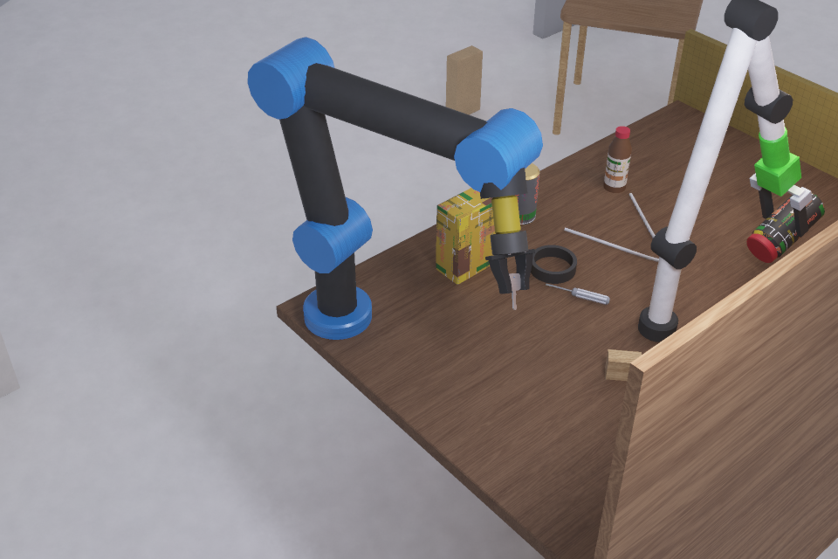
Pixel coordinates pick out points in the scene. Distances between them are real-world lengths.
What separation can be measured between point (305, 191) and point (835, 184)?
1234mm

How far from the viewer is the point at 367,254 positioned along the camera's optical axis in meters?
3.150

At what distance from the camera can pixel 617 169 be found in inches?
86.50

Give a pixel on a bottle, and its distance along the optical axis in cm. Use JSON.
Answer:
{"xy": [618, 162], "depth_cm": 218.4}

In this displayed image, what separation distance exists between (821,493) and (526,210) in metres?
0.810

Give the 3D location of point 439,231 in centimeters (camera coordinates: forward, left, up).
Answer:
(196.6, -3.9, 9.1)

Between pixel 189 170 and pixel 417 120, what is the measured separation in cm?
208.2

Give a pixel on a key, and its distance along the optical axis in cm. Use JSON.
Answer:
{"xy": [514, 286], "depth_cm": 160.1}

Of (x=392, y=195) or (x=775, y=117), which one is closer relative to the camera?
(x=775, y=117)

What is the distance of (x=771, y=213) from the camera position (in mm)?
1970

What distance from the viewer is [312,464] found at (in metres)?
2.519

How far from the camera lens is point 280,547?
233.4 cm

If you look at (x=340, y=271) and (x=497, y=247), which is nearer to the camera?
(x=497, y=247)

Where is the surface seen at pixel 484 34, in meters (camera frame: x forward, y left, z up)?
(4.276, -0.274, 1.018)

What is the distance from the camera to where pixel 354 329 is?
6.139 feet

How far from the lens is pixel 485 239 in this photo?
6.513 ft

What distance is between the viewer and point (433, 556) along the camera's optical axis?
91.15 inches

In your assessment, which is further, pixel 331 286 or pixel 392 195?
pixel 392 195

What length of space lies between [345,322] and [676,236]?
60.1 centimetres
